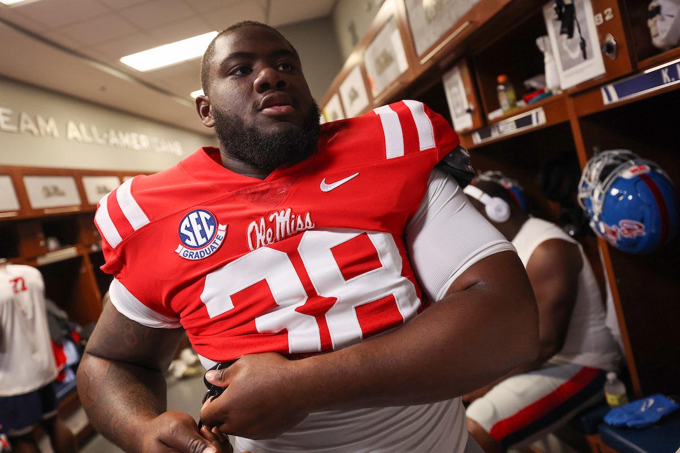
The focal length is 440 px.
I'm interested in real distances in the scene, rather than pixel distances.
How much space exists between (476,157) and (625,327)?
137 centimetres

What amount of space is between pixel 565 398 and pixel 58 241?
4.92 m

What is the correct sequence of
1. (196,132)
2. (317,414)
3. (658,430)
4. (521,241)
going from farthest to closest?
1. (196,132)
2. (521,241)
3. (658,430)
4. (317,414)

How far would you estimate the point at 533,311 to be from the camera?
0.70 metres

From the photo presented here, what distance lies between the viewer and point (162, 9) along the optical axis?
4.16 meters

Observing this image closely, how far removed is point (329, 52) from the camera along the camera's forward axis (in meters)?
5.48

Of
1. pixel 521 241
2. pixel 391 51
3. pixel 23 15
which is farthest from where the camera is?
pixel 23 15

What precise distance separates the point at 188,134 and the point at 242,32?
8698 mm

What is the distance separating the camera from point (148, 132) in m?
7.50

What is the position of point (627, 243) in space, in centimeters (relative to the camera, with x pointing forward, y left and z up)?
(142, -93, -6)

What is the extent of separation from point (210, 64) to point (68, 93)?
560 centimetres

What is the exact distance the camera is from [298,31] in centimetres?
539

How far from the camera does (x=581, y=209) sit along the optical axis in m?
2.09

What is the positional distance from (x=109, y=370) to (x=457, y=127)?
2.12 m

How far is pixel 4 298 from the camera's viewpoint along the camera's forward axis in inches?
111

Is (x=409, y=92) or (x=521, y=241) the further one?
(x=409, y=92)

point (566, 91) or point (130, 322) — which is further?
point (566, 91)

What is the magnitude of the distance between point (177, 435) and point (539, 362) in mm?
1513

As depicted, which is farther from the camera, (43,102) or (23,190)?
(43,102)

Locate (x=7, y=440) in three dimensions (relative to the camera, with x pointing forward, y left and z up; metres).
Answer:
(2.92, 2.22, -1.43)

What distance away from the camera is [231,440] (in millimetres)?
3162

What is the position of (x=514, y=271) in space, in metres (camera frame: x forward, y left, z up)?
(0.72, -0.29, -0.07)

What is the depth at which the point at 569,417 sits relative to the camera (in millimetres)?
1735
